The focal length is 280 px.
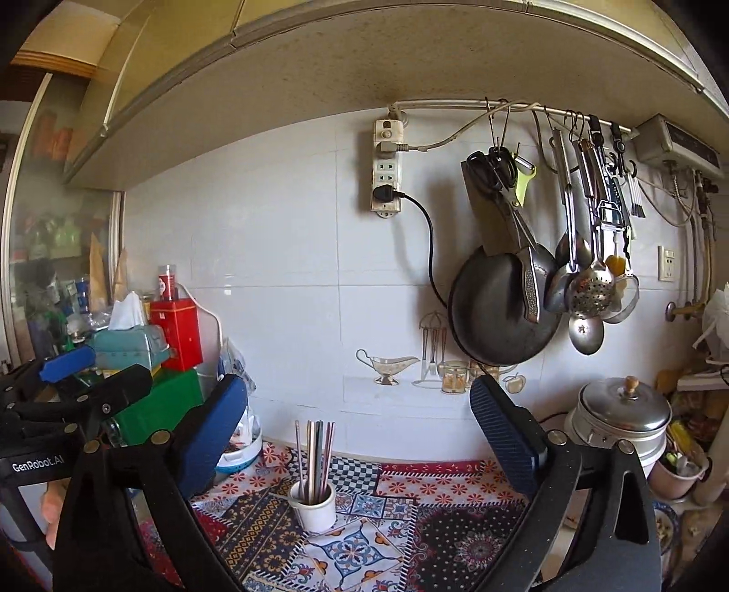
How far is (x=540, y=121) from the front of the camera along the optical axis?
394 mm

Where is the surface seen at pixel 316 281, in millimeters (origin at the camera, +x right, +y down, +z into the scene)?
(-84, -40, 595)

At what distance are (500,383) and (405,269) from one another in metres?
0.316

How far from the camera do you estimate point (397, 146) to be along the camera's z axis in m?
0.446

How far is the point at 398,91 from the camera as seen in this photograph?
0.424 m

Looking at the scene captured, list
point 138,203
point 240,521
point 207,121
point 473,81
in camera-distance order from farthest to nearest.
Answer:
point 138,203, point 207,121, point 240,521, point 473,81

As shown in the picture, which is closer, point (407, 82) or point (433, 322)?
point (407, 82)

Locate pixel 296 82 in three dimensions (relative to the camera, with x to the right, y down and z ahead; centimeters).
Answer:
(-10.6, -38.9, 38.3)

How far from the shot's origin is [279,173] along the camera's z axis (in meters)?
0.584

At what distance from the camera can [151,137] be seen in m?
0.450

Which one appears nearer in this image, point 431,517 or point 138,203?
point 431,517

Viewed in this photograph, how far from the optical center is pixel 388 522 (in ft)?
1.447

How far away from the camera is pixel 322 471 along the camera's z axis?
1.591ft

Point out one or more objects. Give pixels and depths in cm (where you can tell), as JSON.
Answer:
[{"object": "metal pot", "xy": [622, 424]}, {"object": "power strip", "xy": [387, 169], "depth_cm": 48.9}, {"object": "chopsticks", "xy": [315, 456], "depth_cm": 49.8}, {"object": "black pan", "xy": [501, 310], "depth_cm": 42.5}]

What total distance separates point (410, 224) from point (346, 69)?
1.049 ft

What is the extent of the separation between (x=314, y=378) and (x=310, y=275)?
0.771ft

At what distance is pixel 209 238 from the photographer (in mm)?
660

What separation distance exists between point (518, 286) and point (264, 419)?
0.685 metres
